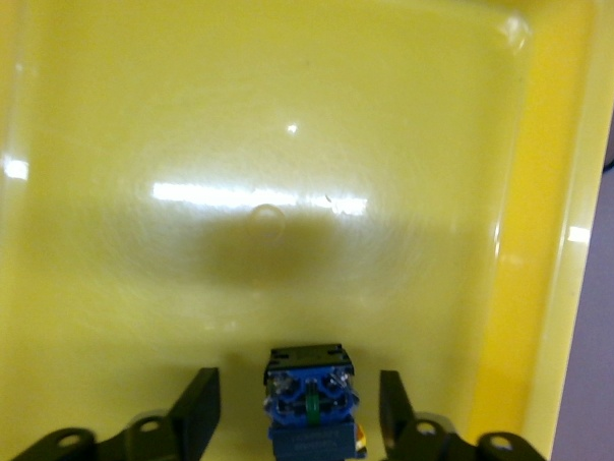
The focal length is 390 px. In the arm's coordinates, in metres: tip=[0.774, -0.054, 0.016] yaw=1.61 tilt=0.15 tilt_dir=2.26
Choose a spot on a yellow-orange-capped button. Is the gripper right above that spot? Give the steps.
Yellow-orange-capped button: at (307, 408)
Going straight down, the gripper lands at: (302, 389)
Gap right in the image ≈ 0.001 m
Gap up in the image ≈ -0.003 m
Image right, in the arm's axes = (cos(yaw), sin(yaw)) = (cos(1.61), sin(1.61)) = (-0.039, 0.999)
Image up, in the arm's axes = (-sin(yaw), cos(yaw)) = (-0.999, -0.039)
Move = gap right × image right + gap up × image up = 0.001 × (-0.039, 0.999) + (-0.003) × (-0.999, -0.039) = (0.003, 0.001) m
Goal = tip + move = (0.774, -0.054) + (0.003, 0.001) = (0.777, -0.053) m
Length of the move = √(0.003² + 0.001²) = 0.003 m
Lined up (within 0.02 m)? 0.003 < 0.02, so yes
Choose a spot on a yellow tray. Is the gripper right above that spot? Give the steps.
Yellow tray: at (305, 153)
Going straight down, the gripper lands at: (302, 389)
Gap right in the image ≈ 0.004 m
Gap up in the image ≈ 0.100 m
Image right, in the arm's axes = (cos(yaw), sin(yaw)) = (cos(1.61), sin(1.61)) = (-0.039, 0.999)
Image up, in the arm's axes = (-sin(yaw), cos(yaw)) = (-0.999, -0.039)
Move = gap right × image right + gap up × image up = 0.004 × (-0.039, 0.999) + 0.100 × (-0.999, -0.039) = (-0.100, 0.000) m
Goal = tip + move = (0.774, -0.054) + (-0.100, 0.000) = (0.674, -0.054) m
Length of the move = √((-0.100)² + 0.000²) = 0.100 m
Lined up (within 0.02 m)? 0.100 ≥ 0.02, so no
